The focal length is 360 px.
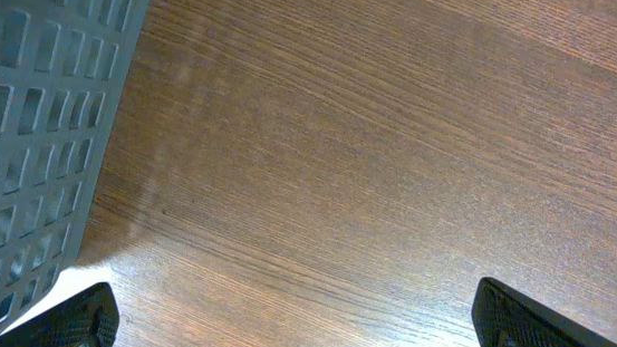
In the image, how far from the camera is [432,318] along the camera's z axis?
327 millimetres

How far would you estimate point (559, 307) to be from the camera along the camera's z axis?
12.54 inches

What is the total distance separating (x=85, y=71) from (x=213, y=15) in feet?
0.371

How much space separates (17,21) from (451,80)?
0.292 meters

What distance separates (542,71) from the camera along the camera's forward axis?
294 millimetres

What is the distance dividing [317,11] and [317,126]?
0.094 m

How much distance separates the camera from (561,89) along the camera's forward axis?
295mm

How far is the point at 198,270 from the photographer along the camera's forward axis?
0.335 m

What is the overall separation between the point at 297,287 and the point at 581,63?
301mm

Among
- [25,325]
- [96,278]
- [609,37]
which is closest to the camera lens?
[25,325]

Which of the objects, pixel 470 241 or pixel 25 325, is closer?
pixel 25 325

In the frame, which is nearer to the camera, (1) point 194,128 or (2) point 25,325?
(2) point 25,325

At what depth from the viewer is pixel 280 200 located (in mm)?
321

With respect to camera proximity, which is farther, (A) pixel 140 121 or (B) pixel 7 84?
(A) pixel 140 121

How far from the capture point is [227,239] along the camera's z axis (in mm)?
329

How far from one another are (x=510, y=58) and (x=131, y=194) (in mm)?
347

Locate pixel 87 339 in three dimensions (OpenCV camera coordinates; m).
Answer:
(-0.051, 0.038, 0.081)

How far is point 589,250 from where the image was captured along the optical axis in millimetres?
311

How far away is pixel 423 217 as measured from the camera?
31.6cm

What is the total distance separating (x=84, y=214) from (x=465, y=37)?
0.366m

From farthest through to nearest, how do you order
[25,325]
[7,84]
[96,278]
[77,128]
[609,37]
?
[96,278] → [609,37] → [77,128] → [7,84] → [25,325]

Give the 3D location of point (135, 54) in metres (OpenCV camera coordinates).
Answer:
(-0.152, -0.105, 0.311)

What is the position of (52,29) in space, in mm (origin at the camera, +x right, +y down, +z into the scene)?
(-148, -84, 204)
